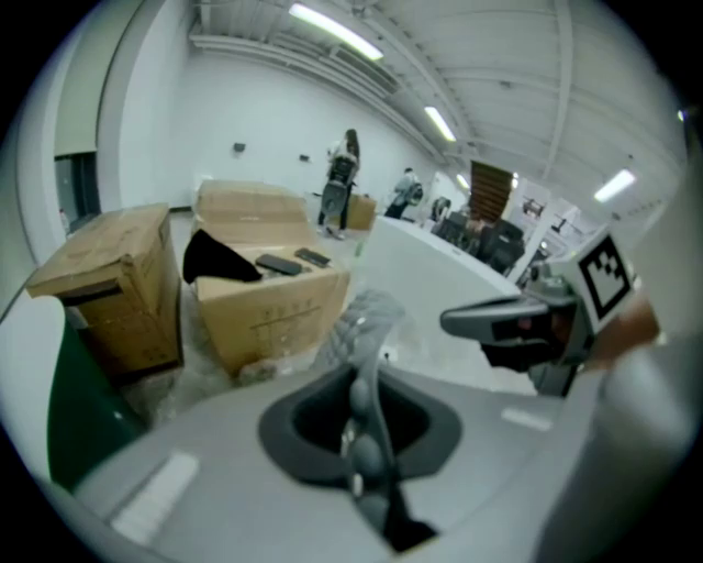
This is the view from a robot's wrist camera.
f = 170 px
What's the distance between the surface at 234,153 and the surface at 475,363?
3.77 m
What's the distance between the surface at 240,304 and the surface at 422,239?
1.31 m
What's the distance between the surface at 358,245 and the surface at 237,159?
2.29 m
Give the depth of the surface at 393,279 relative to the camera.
1.50 m
